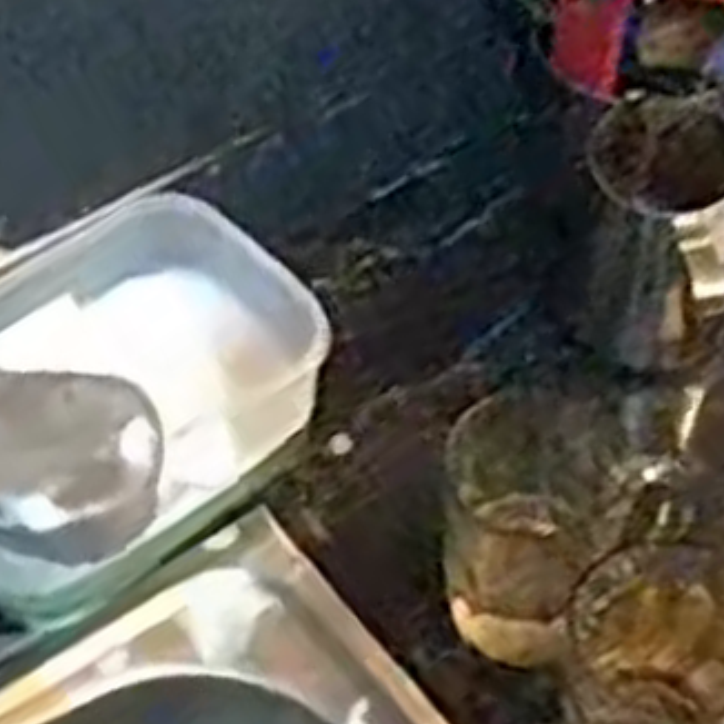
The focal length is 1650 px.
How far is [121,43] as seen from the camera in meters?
0.803

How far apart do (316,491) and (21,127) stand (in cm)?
22.5

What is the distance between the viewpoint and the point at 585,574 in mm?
687

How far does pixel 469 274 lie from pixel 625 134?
0.110 m

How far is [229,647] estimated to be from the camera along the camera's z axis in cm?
73.9

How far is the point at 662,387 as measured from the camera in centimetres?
85.0

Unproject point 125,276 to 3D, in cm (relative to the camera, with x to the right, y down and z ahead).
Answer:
(-11.6, -4.2, 81.3)

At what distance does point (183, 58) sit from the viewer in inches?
32.16

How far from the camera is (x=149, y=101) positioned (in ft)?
2.682

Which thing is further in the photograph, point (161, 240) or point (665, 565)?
point (161, 240)

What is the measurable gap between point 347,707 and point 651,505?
160mm

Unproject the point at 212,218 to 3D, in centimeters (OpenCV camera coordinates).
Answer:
(-7.3, -6.9, 81.2)

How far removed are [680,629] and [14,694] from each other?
11.37 inches

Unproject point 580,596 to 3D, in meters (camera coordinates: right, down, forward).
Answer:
(0.091, 0.098, 0.688)

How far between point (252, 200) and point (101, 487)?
9.46 inches

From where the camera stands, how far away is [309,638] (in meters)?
0.737

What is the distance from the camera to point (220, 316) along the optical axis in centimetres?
81.3

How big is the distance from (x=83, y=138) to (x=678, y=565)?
0.350 metres

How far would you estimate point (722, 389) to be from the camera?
81.8 centimetres
